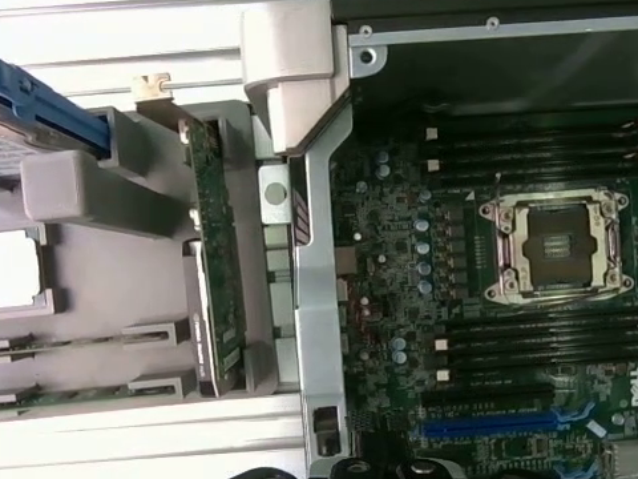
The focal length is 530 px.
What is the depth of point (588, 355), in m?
0.357
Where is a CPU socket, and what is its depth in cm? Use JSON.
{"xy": [557, 240], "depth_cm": 35.3}
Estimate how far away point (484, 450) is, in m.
0.359
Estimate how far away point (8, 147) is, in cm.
27.7
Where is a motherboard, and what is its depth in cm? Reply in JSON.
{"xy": [552, 280], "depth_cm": 35.4}
